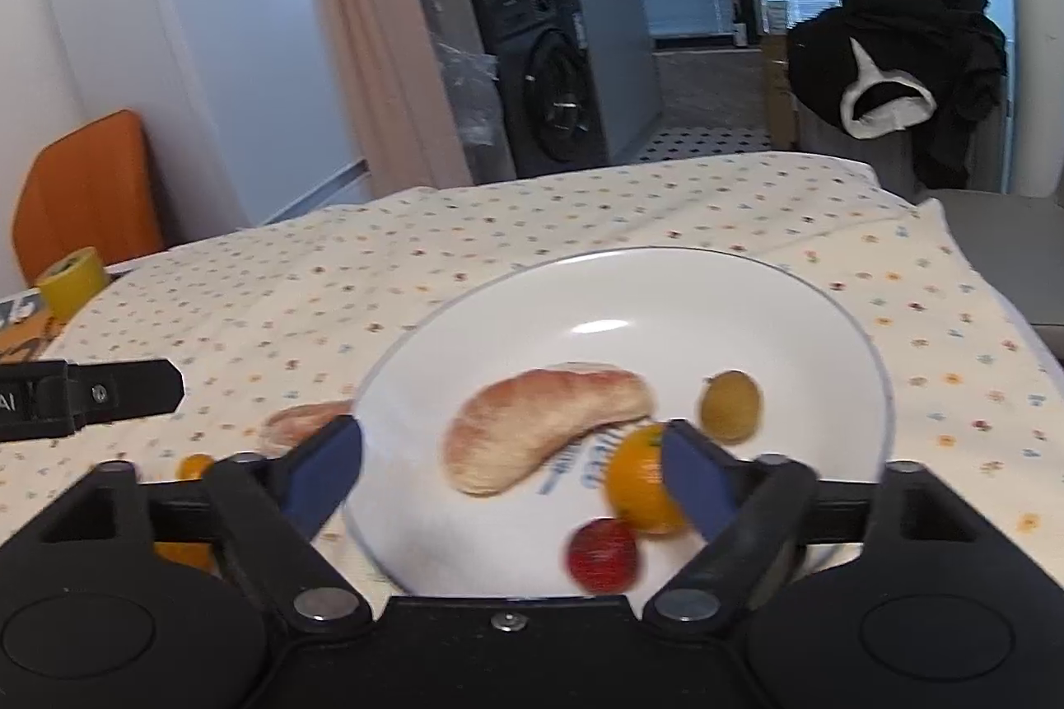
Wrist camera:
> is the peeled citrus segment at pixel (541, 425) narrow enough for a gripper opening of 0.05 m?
yes
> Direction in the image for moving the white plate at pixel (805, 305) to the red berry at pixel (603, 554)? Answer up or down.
down
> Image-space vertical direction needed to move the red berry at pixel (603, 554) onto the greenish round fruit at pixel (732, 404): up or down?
up
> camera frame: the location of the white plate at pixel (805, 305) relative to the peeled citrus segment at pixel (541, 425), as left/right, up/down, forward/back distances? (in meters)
0.112 m right, 0.047 m up and 0.001 m back
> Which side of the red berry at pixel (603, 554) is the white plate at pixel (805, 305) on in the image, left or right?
right
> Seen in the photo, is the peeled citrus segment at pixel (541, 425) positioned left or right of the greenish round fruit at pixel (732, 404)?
left
